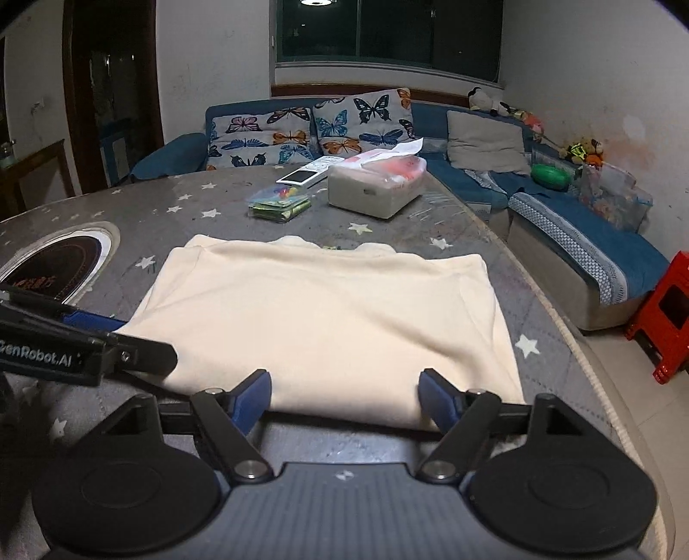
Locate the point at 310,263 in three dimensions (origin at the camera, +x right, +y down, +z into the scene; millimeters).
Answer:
(-28, -27, 255)

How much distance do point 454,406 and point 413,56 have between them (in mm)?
3137

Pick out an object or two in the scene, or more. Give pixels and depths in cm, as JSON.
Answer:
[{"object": "blue sofa", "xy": [581, 232], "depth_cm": 113.8}]

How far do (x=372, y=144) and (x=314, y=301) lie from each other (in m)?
1.834

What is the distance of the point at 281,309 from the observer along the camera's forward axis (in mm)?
202

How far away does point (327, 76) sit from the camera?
2.081 m

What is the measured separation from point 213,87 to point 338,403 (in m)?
2.277

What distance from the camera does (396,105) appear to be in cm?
172.2

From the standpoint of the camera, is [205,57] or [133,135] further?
[133,135]

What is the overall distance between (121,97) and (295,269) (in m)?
4.565

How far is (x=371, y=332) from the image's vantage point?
0.191m

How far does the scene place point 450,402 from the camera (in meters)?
0.099

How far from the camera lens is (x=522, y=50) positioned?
1.867 meters

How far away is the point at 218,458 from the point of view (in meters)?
0.061

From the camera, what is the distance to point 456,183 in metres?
1.541

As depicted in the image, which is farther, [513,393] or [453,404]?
[513,393]

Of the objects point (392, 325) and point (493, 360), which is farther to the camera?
point (392, 325)

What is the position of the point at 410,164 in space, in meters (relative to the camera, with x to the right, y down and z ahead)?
(0.084, -0.171, 0.380)
